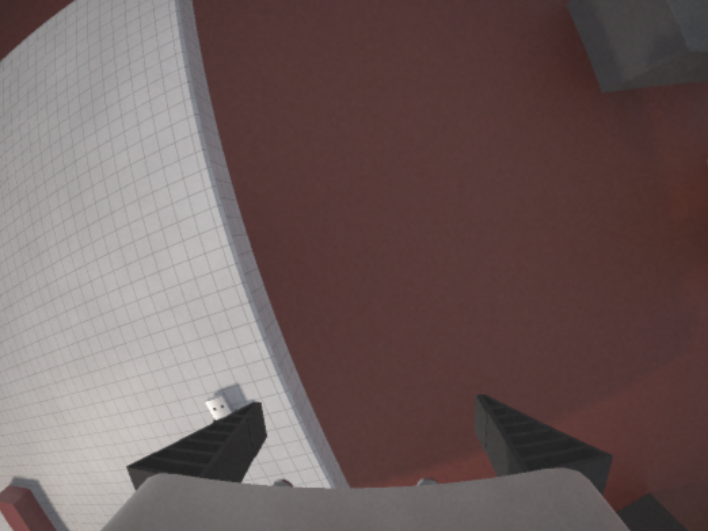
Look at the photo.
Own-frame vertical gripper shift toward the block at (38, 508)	down
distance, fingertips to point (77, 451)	231mm
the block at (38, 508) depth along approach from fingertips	34mm
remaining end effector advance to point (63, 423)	39mm
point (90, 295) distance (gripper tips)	175mm
